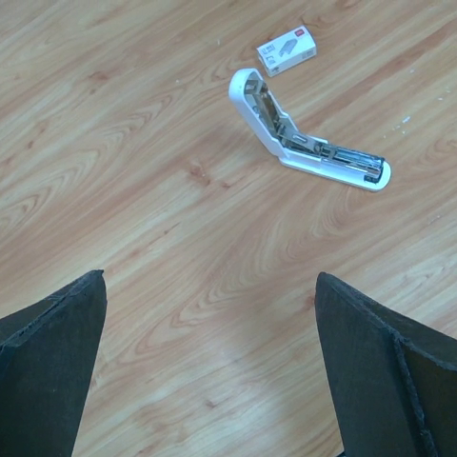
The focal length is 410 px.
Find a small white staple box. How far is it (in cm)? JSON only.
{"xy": [285, 51], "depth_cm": 42.4}
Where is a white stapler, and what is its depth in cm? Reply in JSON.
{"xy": [305, 152], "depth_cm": 38.1}
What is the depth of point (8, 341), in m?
0.083
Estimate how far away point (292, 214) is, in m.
0.397
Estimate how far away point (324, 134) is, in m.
0.410
